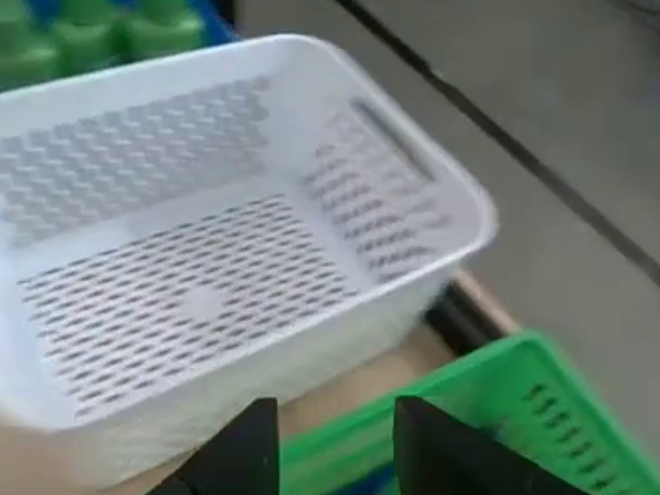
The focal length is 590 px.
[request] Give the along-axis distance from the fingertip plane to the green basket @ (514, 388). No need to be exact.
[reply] around 5 in
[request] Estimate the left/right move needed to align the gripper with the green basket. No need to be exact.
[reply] right 3 in
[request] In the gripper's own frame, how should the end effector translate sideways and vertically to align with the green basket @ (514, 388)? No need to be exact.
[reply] right 3 in, down 2 in
